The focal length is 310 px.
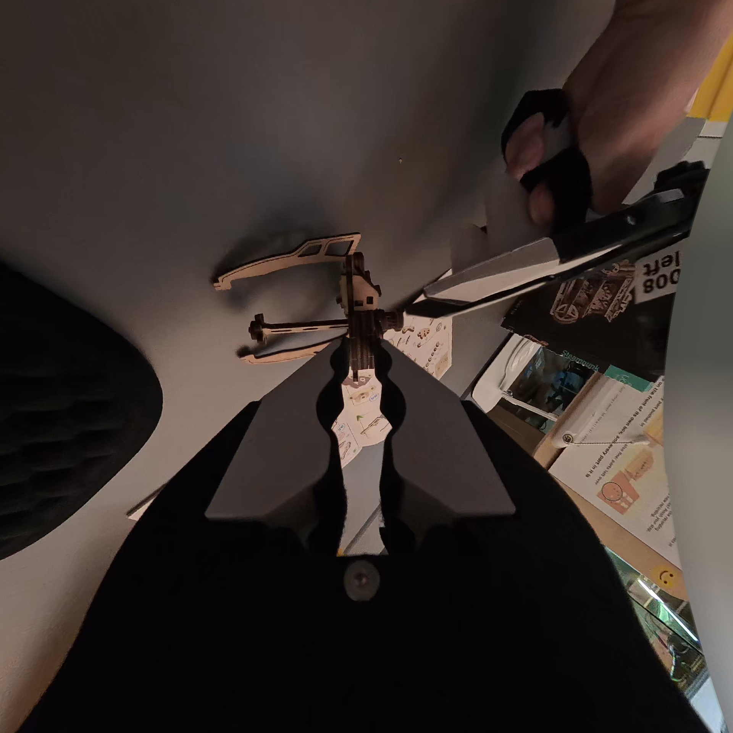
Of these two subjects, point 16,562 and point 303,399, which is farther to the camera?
point 16,562

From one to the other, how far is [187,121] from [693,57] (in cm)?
21.7

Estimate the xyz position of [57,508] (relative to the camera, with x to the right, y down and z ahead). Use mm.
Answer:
(-141, 65, 140)

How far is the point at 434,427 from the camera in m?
0.085

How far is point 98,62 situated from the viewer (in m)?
0.097

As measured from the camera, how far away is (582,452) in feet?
1.270

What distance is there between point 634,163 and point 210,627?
0.240 meters

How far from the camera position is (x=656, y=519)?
363mm

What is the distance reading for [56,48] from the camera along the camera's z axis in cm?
9.1

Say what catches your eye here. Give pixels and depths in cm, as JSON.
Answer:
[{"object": "wooden model", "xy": [359, 317], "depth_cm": 14.6}]

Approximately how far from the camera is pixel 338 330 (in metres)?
0.224

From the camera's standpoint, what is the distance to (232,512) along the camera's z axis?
0.064 metres

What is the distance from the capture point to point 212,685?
0.040 meters

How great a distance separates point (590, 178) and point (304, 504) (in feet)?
0.635

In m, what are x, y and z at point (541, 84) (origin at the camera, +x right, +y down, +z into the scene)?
(0.134, -0.216, 0.236)

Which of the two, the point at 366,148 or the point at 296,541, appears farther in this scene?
the point at 366,148

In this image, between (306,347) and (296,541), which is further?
(306,347)

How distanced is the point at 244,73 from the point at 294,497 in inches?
6.19
